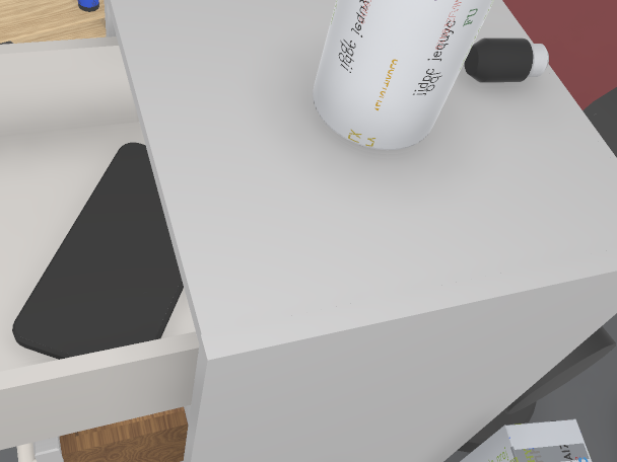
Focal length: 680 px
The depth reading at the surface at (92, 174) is 42 centimeters.
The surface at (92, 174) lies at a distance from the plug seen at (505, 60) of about 25 centimeters.
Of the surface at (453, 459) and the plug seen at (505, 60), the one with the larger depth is the surface at (453, 459).
